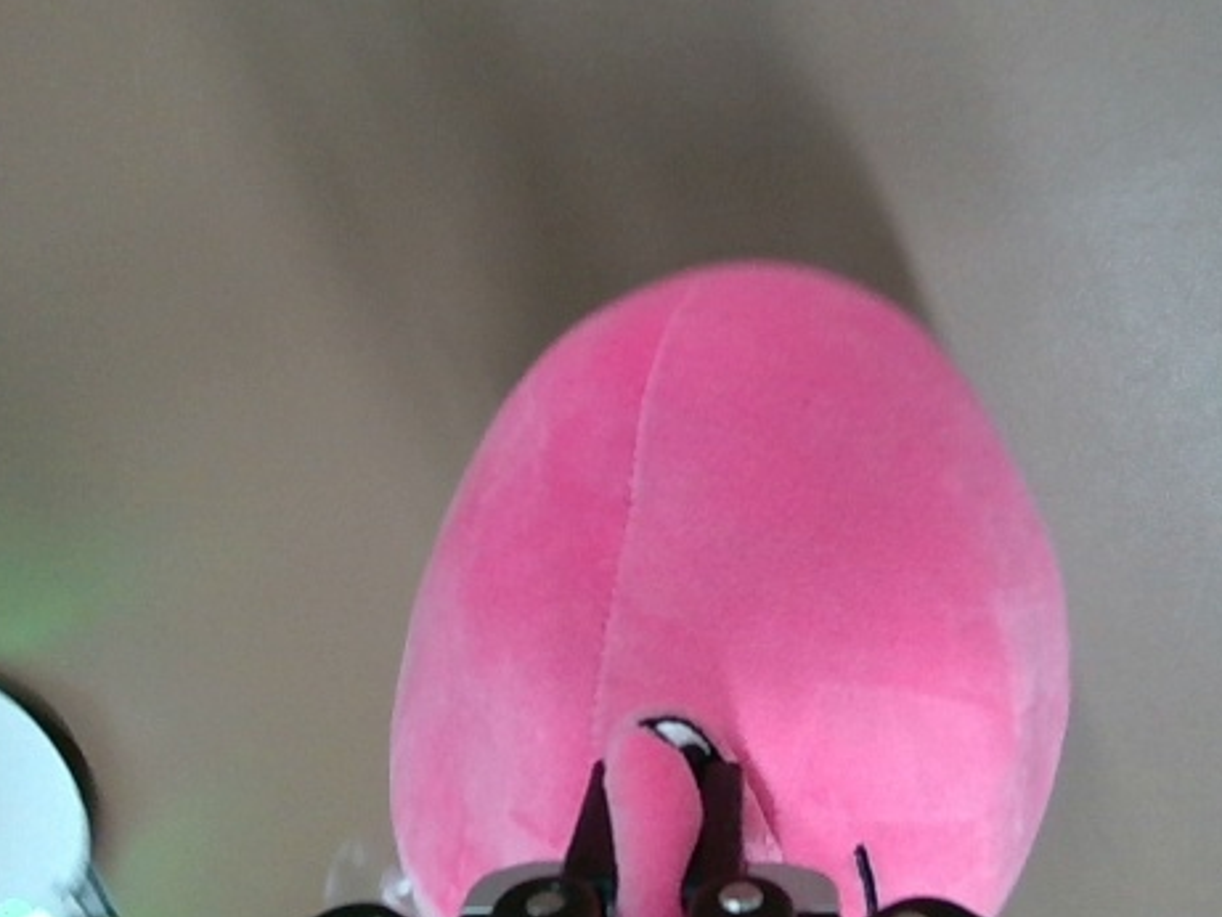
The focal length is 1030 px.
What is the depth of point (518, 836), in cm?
16.4
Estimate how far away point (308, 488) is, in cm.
45.8
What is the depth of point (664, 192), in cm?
38.6
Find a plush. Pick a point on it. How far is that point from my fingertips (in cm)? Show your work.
Where the fingertips would meet: at (667, 817), depth: about 16.4 cm
Plush: at (743, 518), depth: about 19.0 cm
Ahead = object depth - fingertip depth = 19.0 - 16.4 = 2.6 cm
Right of the fingertips: about 1.2 cm
Down from the fingertips: about -4.6 cm
Total distance = sqrt(ahead^2 + right^2 + down^2) = sqrt(2.6^2 + 1.2^2 + (-4.6)^2) = 5.4 cm
